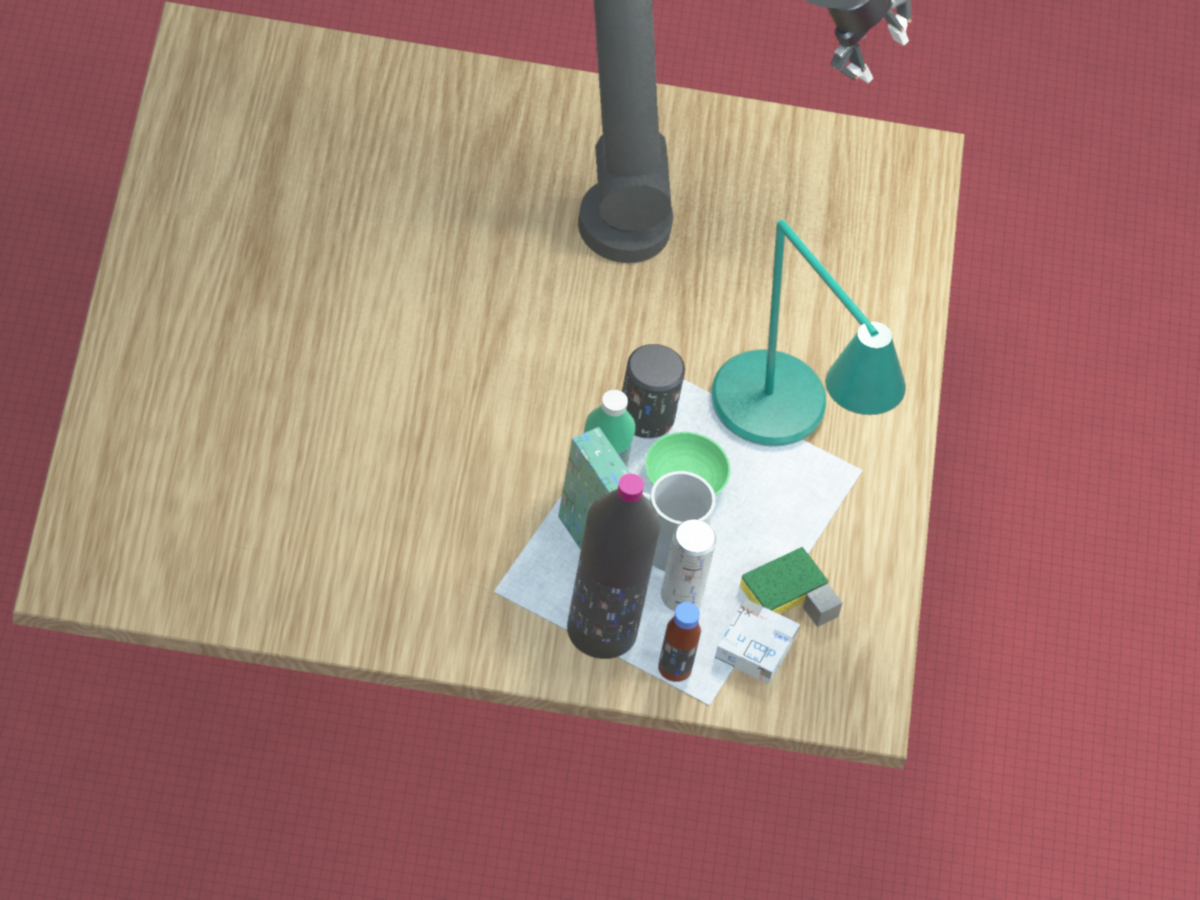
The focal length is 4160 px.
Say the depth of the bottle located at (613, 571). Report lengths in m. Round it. The image puts the bottle located at (613, 571) at a depth of 4.9 meters.
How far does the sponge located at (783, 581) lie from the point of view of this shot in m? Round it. The z-distance from the camera to the sponge located at (783, 581) is 5.1 meters.
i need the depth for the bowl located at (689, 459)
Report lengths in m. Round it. From the viewpoint of this photo, the bowl located at (689, 459) is 5.3 meters away.
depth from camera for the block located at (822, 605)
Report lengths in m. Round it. The estimated depth of the block located at (822, 605) from the camera is 5.1 meters.
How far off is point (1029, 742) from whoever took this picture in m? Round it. From the look of it, point (1029, 742) is 5.8 meters from the camera.
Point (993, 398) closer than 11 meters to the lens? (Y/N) Y
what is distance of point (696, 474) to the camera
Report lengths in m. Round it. From where the picture was taken, point (696, 474) is about 5.2 meters away.
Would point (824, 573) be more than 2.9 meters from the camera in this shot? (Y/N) Y
